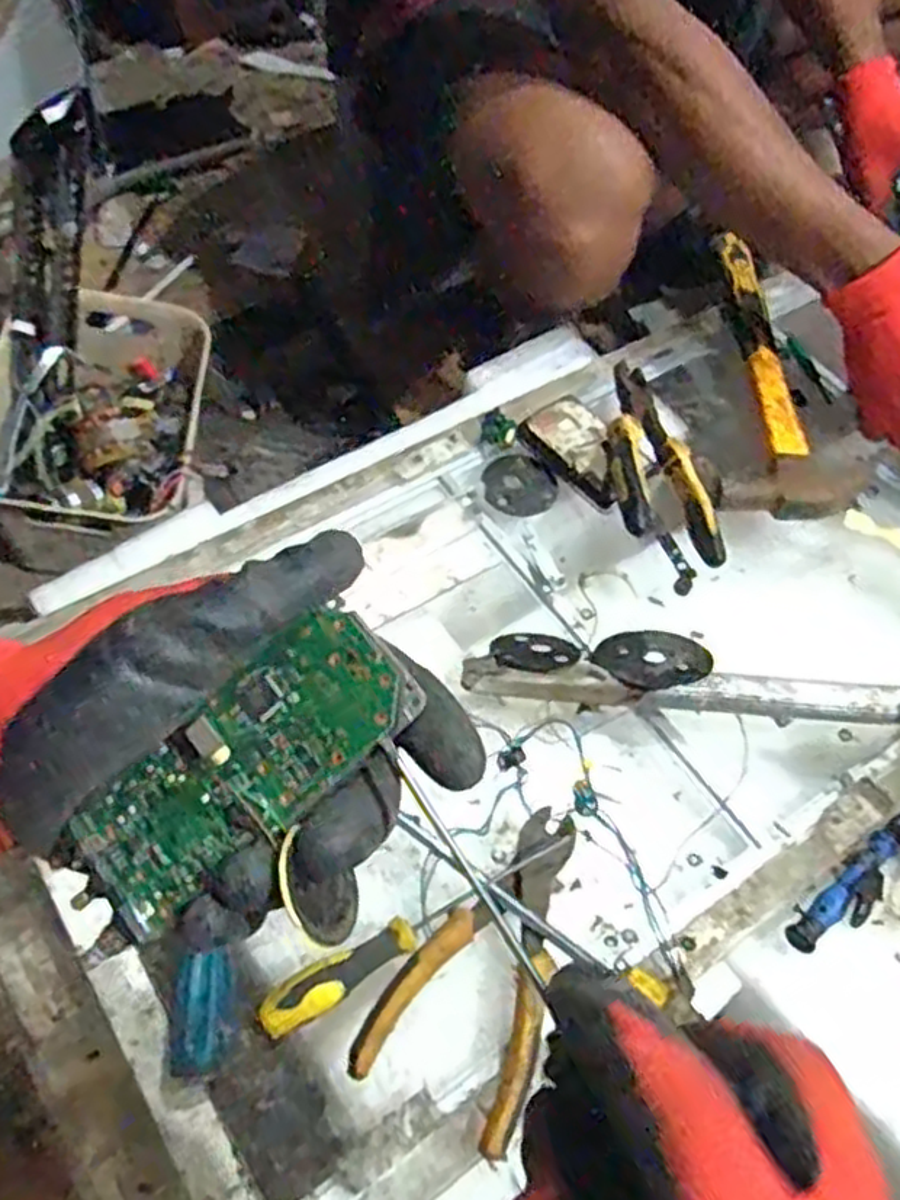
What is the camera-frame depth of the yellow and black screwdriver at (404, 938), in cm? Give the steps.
Edges: (260, 1029), (536, 845)
Actual size parallel to the image plane ≈ 17.6 cm
Size in the image = √((536 − 260)² + (1029 − 845)²) = 332 px
Focal length ≈ 900 px
Depth = focal length × actual size ÷ size in the image = 900 × 17.6 ÷ 332 = 47.7 cm
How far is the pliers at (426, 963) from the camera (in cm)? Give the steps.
Edges: (548, 809), (489, 1160)
Actual size parallel to the image plane ≈ 18.8 cm
Size in the image = √((548 − 489)² + (1160 − 809)²) = 356 px
Depth = focal length × actual size ÷ size in the image = 900 × 18.8 ÷ 356 = 47.5 cm
